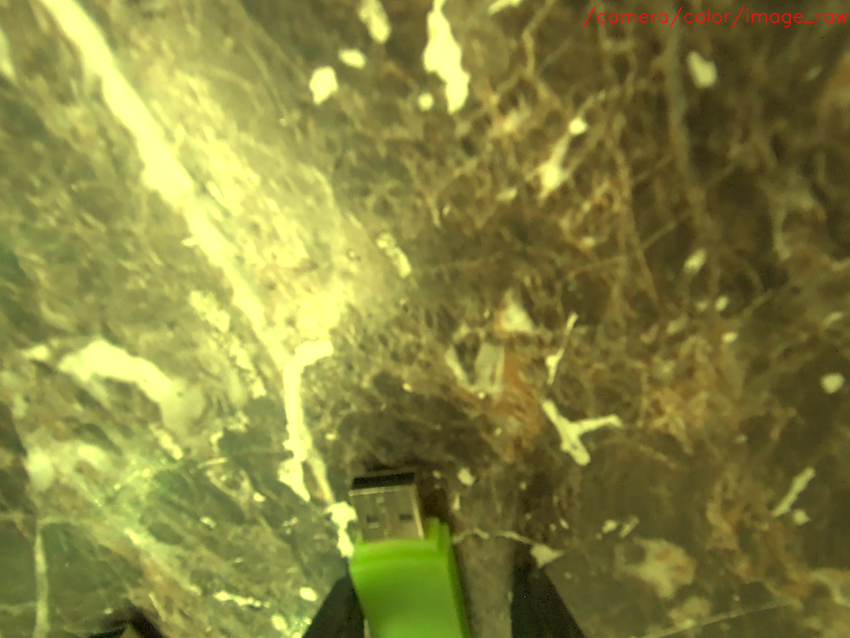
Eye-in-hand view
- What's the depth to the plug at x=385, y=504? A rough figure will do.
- Roughly 3in from the viewpoint.
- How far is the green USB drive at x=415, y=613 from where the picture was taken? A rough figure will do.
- I'd say 3in.
